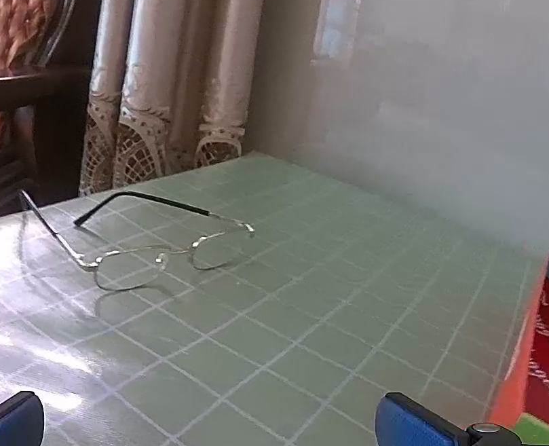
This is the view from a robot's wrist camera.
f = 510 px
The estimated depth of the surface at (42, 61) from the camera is 0.66 m.
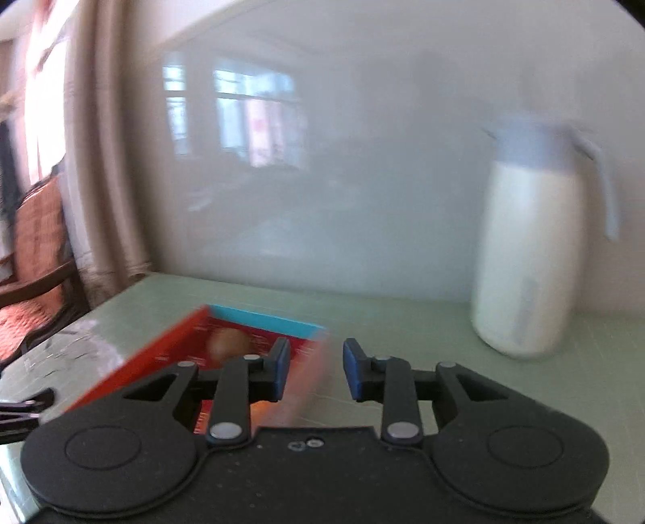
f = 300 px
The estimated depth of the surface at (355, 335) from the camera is 0.38 m.
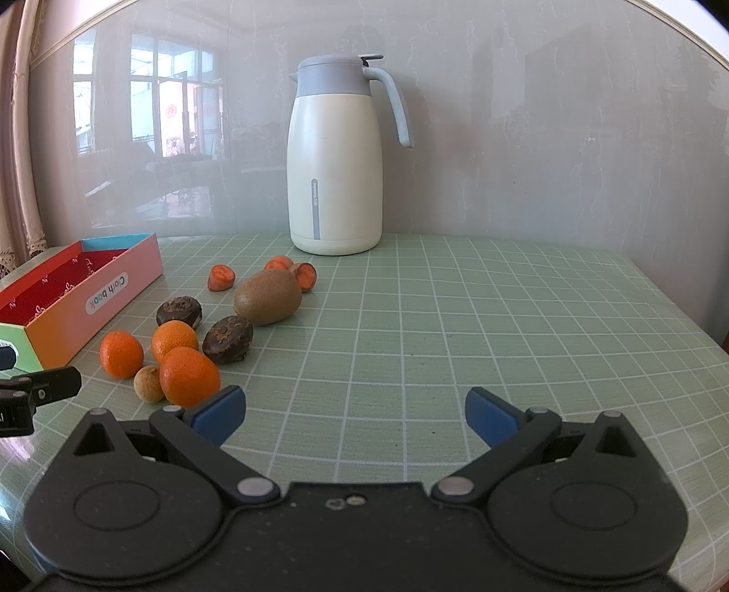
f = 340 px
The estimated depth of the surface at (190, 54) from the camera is 0.41 m.
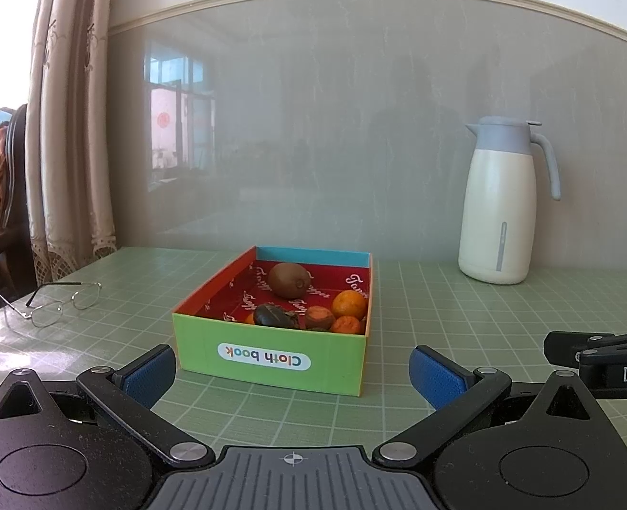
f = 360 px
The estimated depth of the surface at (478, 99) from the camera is 0.56 m.
